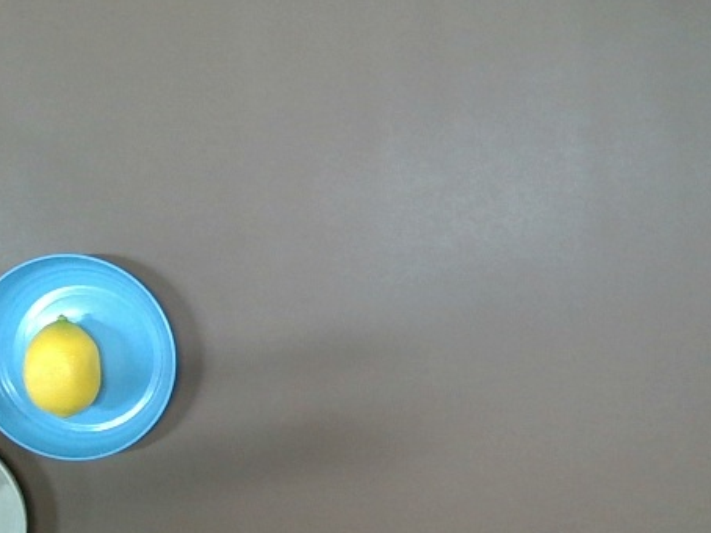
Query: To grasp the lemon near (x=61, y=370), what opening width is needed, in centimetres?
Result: 7.4 centimetres
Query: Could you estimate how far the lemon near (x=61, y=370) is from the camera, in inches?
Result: 21.1 inches
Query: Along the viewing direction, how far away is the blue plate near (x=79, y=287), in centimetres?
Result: 58.4 centimetres
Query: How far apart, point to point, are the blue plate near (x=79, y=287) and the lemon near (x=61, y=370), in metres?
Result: 0.090 metres
